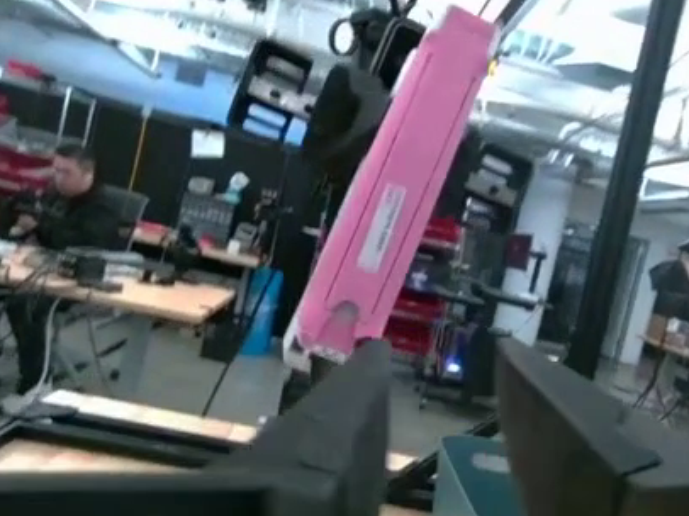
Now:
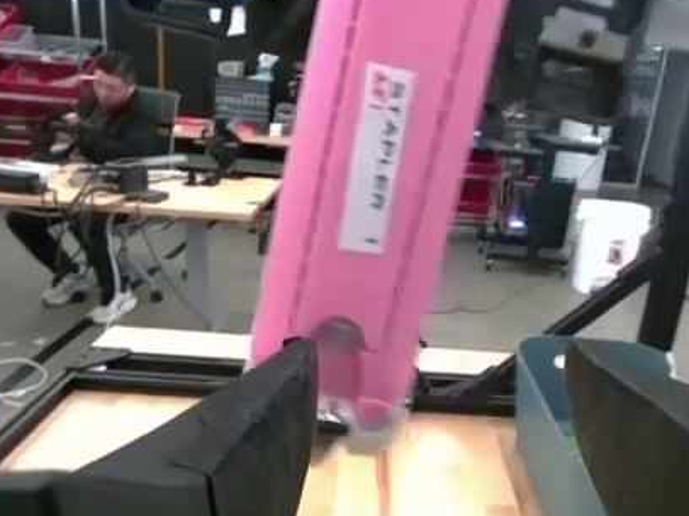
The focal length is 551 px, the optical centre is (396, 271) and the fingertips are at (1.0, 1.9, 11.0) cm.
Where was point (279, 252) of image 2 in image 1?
[324, 265]
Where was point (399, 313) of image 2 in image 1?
[378, 306]
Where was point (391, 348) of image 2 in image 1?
[371, 323]
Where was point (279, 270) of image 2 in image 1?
[322, 276]
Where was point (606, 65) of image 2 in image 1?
[503, 207]
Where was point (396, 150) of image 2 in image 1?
[392, 223]
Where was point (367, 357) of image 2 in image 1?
[359, 325]
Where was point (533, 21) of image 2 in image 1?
[463, 173]
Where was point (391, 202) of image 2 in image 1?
[385, 250]
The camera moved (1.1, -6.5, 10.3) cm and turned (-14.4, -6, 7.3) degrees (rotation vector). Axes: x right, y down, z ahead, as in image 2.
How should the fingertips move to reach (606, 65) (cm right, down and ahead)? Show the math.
In image 1: (503, 207)
Lens distortion: small
With the camera's turn undone = (503, 207) rotated by (14.4, 6, -7.3) degrees = (555, 37)
Disparity in x = 555 - 606 = -51 px
Pixels from centre = 555 - 396 = 159 px
Depth = (focal length × move right - pixels from centre × move ahead) / disparity = (551 × 1.1 - 159 × 10.3) / (-51) = (606.1 - 1637.7) / (-51) = -1031.6 / (-51) = 20.2 cm
Right of the camera = (x - centre x) × depth / focal length = (606 - 396) × 20.2 / 551 = 7.7 cm
Down from the camera = (y - centre y) × depth / focal length = (65 - 271) × 20.2 / 551 = -7.6 cm
From the fingertips = (right, down, depth) - fingertips = (7.7, -7.6, 20.2) - (1.0, 1.9, 11.0) = (6.7, -9.5, 9.2) cm
Between the fingers? no
